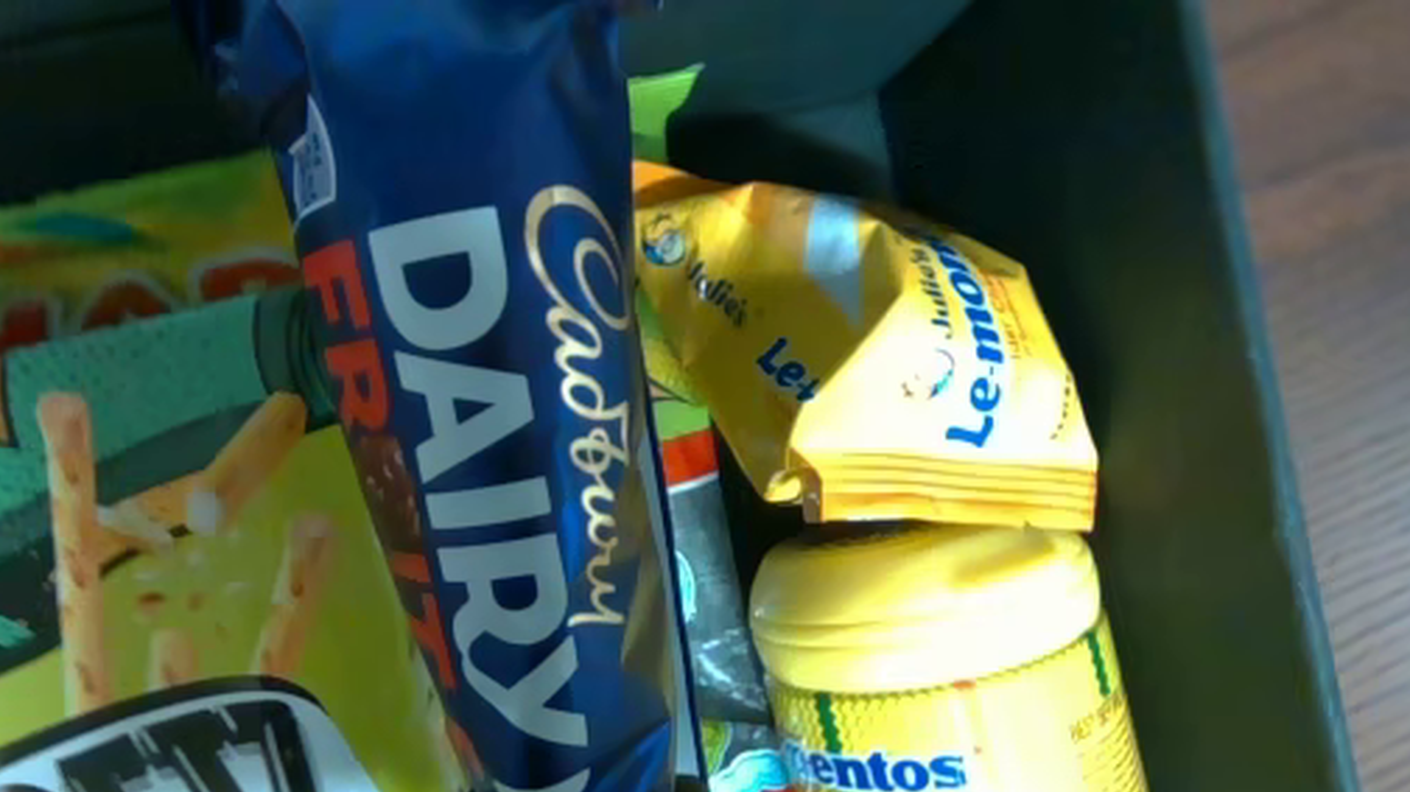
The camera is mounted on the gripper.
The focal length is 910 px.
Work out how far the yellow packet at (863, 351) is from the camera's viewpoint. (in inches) 5.0 inches
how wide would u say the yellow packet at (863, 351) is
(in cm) 6.0 centimetres
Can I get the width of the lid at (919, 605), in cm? 2.3 centimetres
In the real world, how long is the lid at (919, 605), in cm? 5.2 centimetres
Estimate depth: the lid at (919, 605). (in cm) 13.4 centimetres
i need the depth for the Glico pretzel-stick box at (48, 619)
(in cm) 11.2 centimetres
